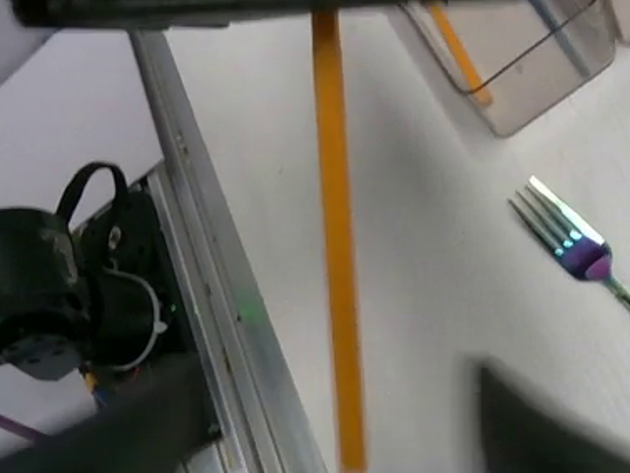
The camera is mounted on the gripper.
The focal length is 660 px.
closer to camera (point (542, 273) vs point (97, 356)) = point (542, 273)
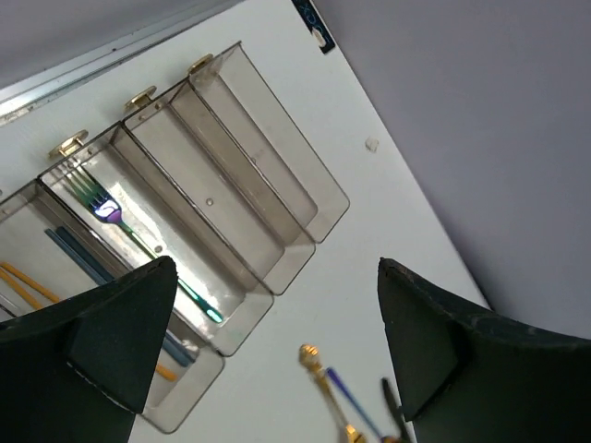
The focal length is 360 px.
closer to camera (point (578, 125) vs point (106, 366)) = point (106, 366)
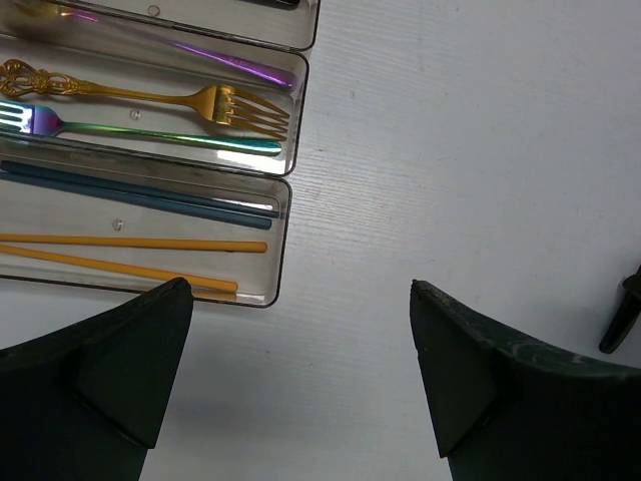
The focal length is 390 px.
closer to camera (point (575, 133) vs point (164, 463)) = point (164, 463)
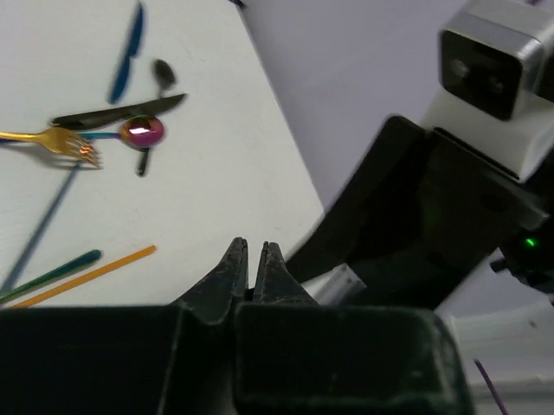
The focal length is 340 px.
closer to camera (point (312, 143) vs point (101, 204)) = point (101, 204)
